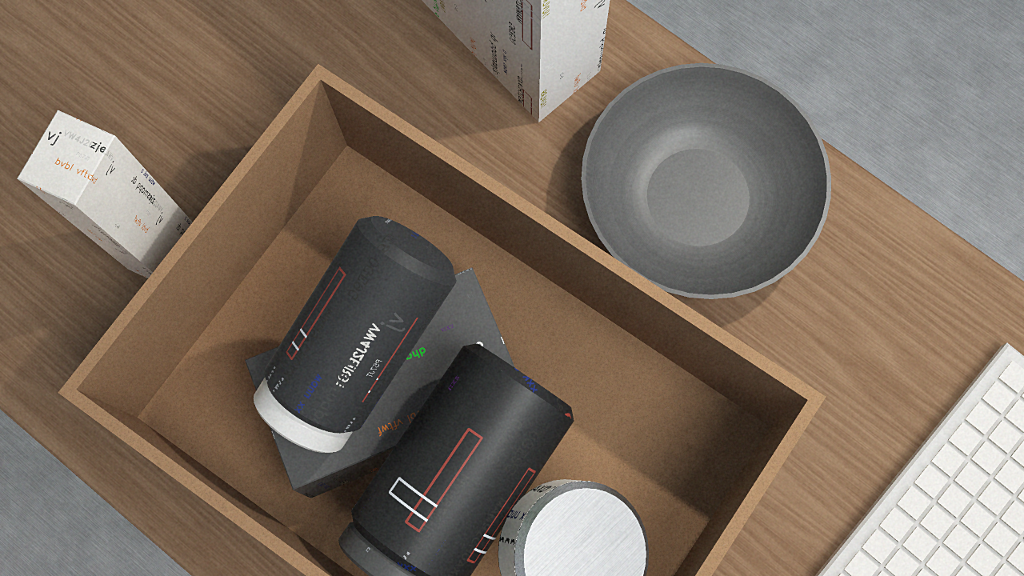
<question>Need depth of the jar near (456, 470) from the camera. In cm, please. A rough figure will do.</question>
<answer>About 69 cm</answer>
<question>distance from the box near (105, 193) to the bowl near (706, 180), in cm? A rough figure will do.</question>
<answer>About 42 cm</answer>
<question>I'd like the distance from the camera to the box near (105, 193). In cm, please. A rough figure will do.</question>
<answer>About 70 cm</answer>
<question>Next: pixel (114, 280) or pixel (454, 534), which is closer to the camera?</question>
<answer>Pixel (454, 534)</answer>
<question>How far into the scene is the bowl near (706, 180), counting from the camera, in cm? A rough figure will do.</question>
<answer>About 88 cm</answer>
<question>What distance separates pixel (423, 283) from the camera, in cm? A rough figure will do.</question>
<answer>About 69 cm</answer>
